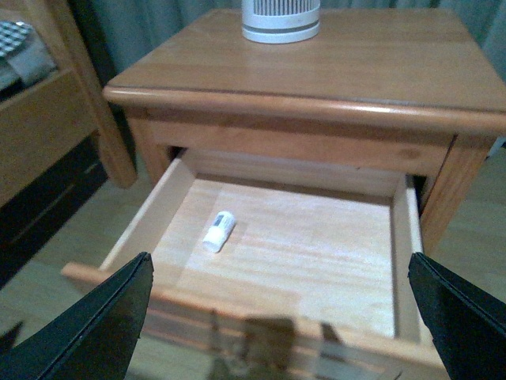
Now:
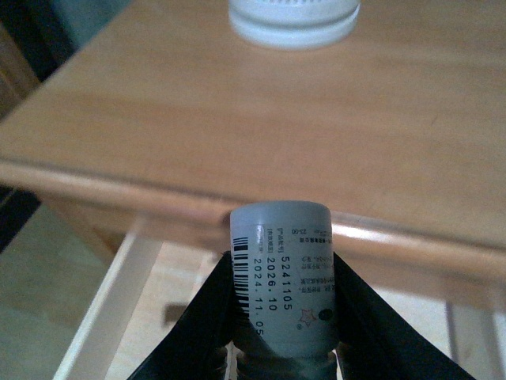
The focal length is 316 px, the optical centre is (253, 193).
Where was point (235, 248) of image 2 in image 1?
on the gripper
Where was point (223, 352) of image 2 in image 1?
on the gripper
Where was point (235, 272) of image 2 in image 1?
on the gripper
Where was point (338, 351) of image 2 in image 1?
on the gripper
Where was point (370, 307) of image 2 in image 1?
on the gripper
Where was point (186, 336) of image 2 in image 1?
on the gripper
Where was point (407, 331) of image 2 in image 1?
on the gripper
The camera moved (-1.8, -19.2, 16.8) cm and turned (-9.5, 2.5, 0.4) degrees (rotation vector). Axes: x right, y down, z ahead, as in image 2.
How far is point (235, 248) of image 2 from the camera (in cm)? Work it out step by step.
Same point in image 1: it moves with the camera, so can't triangulate
Depth ≈ 8.6 cm
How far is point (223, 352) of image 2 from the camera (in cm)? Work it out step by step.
Same point in image 1: it moves with the camera, so can't triangulate
Depth ≈ 7.5 cm
